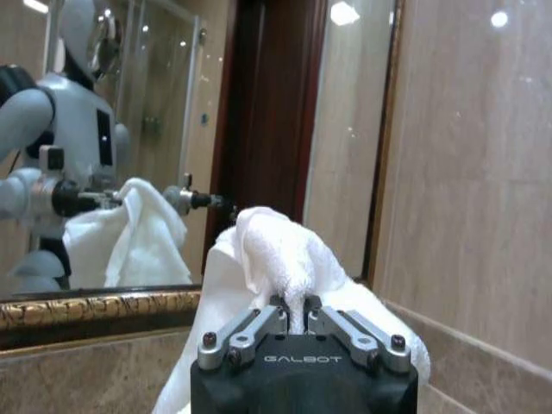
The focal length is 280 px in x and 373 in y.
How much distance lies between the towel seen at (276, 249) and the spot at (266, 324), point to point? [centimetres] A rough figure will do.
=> about 7 cm
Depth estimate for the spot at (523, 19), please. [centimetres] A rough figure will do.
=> about 64 cm
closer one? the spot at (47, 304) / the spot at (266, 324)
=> the spot at (266, 324)
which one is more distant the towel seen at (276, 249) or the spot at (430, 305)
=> the spot at (430, 305)
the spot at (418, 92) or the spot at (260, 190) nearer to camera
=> the spot at (418, 92)
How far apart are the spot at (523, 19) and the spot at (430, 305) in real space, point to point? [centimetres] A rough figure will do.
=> about 55 cm
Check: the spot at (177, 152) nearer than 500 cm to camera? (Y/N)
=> Y
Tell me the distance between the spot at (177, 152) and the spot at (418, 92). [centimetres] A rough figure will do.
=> about 169 cm
